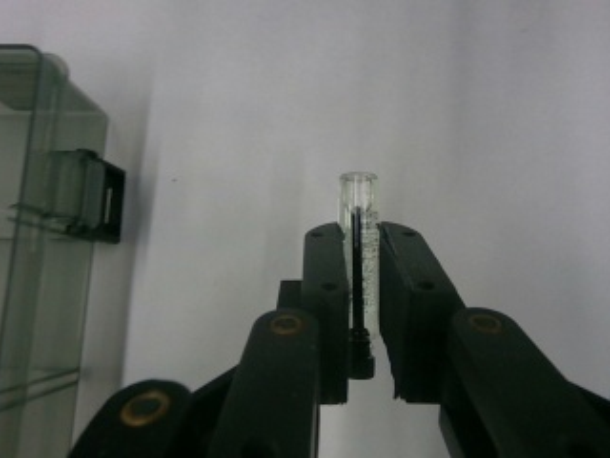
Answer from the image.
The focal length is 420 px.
**Question:** How far from the camera would you say the tube at x=361, y=205 is?
**Answer:** 0.091 m

**Question:** Does point x=475, y=155 fall at a range of less than 0.26 m from the camera? (Y/N)
**Answer:** Y

**Question:** please estimate depth for point x=597, y=313
**Answer:** 0.140 m

**Question:** What's the range from the camera to point x=29, y=298?
**Answer:** 0.115 m

**Question:** Distance of point x=20, y=176 from the lens?
**Answer:** 0.159 m

**Question:** Determine the distance from point x=16, y=113 to the tube at x=361, y=205.
**Answer:** 0.146 m

**Question:** Camera distance of point x=467, y=285?
**Answer:** 0.143 m

**Question:** I want to know how far point x=29, y=298 is from point x=475, y=155.
**Answer:** 0.150 m

